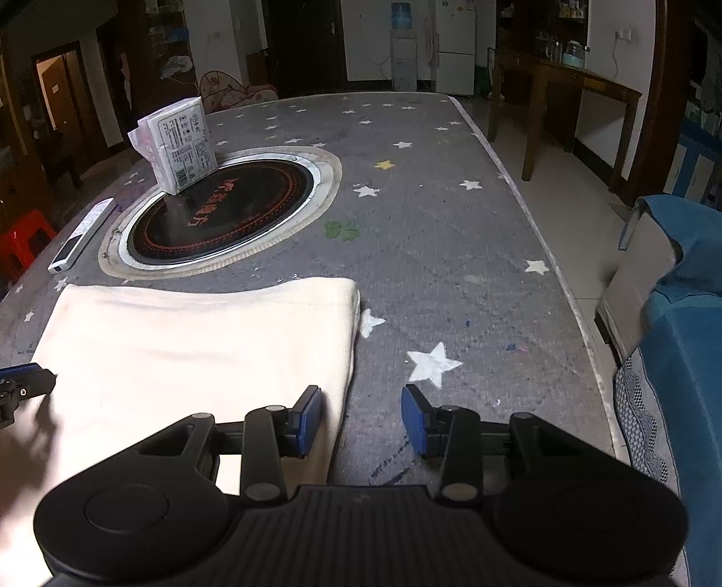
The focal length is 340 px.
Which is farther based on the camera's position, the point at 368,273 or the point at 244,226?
the point at 244,226

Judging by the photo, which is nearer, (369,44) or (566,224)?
(566,224)

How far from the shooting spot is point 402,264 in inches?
9.64

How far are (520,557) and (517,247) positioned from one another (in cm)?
25.7

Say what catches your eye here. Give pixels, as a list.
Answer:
- blue-covered seat (677, 338)

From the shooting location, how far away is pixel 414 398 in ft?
0.378

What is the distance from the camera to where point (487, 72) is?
10.465ft

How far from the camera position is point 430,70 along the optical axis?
133.39 inches

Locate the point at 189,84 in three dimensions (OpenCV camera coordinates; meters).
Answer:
(-1.965, -2.625, 2.822)

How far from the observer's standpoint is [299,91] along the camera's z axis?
368.6cm

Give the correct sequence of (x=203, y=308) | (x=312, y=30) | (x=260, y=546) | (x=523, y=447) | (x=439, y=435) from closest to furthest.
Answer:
(x=260, y=546) → (x=523, y=447) → (x=439, y=435) → (x=203, y=308) → (x=312, y=30)

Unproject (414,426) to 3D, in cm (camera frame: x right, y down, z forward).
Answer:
(1.8, 3.8, 10.7)

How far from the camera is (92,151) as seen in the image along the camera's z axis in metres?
2.999

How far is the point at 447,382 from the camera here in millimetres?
177

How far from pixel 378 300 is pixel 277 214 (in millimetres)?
160

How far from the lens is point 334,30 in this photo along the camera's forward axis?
3.174 meters

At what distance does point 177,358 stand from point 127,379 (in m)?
0.042

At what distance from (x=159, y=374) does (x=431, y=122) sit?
1.800 feet
